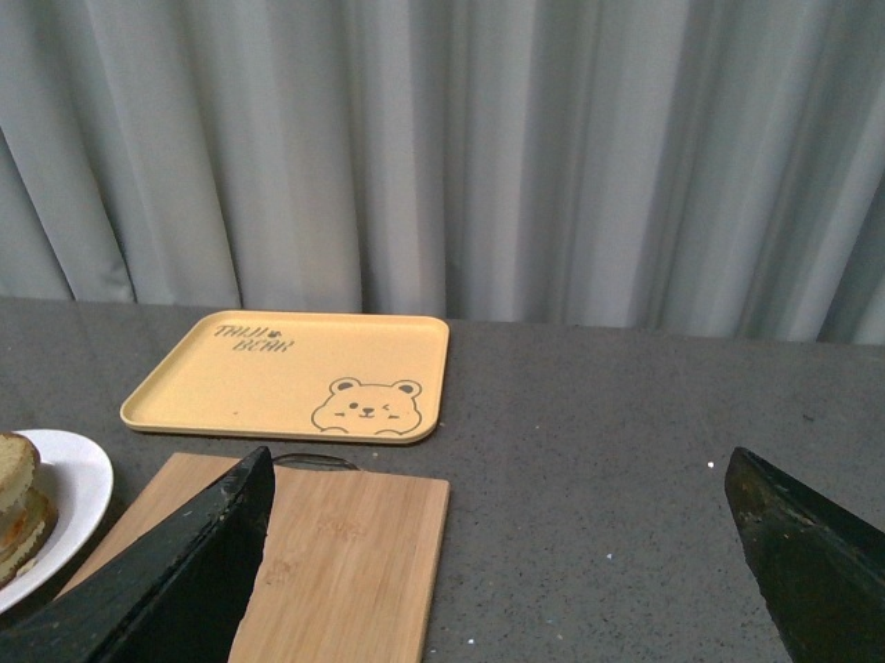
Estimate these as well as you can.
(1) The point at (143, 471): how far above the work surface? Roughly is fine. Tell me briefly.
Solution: Relative to the work surface, the height of the point at (143, 471) is 0.00 m.
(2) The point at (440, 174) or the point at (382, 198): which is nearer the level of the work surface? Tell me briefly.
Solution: The one that's lower is the point at (382, 198).
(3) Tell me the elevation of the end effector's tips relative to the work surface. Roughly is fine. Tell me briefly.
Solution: The tool tip's height over the work surface is 0.27 m.
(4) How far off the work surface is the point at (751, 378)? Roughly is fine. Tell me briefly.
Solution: Relative to the work surface, the height of the point at (751, 378) is 0.00 m.
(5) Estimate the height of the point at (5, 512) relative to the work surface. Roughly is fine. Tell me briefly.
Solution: Measured up from the work surface, the point at (5, 512) is at 0.04 m.
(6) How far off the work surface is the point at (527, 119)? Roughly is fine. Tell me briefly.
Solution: The point at (527, 119) is 0.25 m above the work surface.
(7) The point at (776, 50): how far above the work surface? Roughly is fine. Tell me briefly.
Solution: The point at (776, 50) is 0.32 m above the work surface.
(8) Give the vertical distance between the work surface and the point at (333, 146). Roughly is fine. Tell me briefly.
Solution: Measured up from the work surface, the point at (333, 146) is at 0.22 m.
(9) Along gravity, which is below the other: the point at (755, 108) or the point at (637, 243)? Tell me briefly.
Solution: The one that's lower is the point at (637, 243).
